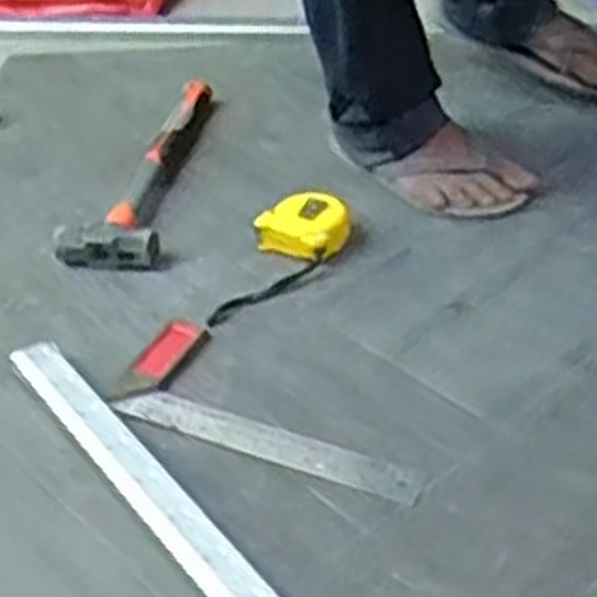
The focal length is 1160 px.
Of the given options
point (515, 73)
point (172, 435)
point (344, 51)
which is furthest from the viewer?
point (515, 73)

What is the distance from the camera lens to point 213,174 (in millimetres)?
1310

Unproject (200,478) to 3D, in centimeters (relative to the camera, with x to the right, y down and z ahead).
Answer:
(-7.8, 14.3, 92.6)

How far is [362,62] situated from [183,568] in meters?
0.539

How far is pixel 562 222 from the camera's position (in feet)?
3.769

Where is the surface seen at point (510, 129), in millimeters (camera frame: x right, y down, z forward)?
(228, -182, 1252)

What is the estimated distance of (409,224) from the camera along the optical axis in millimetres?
1181

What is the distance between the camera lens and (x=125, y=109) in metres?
1.474

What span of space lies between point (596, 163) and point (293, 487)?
0.532 m

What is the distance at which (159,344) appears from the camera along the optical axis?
3.498 ft

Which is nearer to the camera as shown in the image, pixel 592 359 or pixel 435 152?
pixel 592 359

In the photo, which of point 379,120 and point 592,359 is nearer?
point 592,359

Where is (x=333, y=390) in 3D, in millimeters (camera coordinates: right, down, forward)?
(30, 80, 1008)

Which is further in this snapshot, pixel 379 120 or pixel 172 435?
pixel 379 120

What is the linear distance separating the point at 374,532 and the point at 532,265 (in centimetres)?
35.2

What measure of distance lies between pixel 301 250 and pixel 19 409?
316mm

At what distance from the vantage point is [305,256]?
1153 mm

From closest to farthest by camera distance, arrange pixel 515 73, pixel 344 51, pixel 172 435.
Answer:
pixel 172 435 < pixel 344 51 < pixel 515 73

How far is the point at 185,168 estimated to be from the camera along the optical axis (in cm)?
133.0

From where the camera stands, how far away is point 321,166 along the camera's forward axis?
1258mm

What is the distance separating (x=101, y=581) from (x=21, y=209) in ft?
1.726

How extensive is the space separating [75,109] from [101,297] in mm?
420

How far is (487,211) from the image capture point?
118.2 cm
